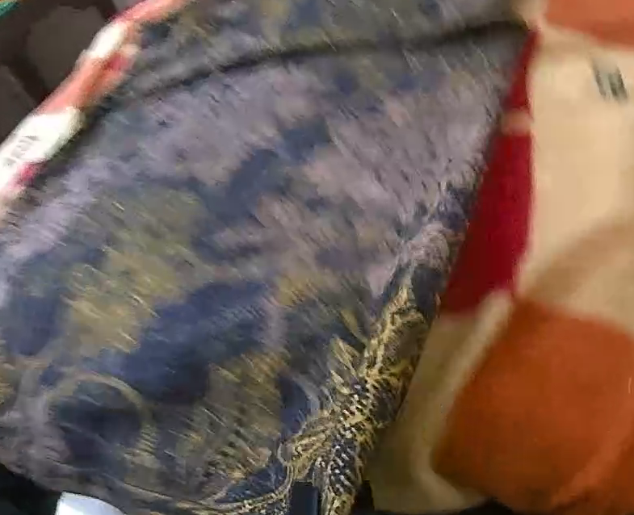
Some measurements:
Q: What distance separates point column 119, row 295 from the camera in centimeters?
A: 23.7
Q: What distance separates point column 304, row 331 from the camera in centimeters?
A: 17.4
Q: What distance separates point column 625, row 504 from the camera in centimeters?
A: 13.5
Q: What distance separates point column 73, row 9 from the camera in centimeters?
A: 170.5
Q: What distance separates point column 133, row 223 from the camera in centimeters?
A: 28.2
